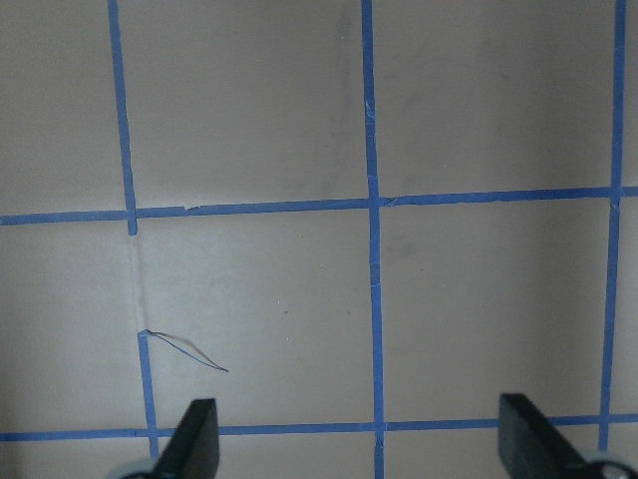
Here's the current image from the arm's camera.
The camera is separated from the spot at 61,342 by 19.4 inches.
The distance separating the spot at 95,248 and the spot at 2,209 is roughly 4.1 inches.
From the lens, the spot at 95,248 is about 18.8 inches away.
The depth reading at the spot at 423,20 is 17.2 inches.
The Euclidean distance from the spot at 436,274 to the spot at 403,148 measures 5.2 inches.
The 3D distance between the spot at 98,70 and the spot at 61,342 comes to 11.2 inches.
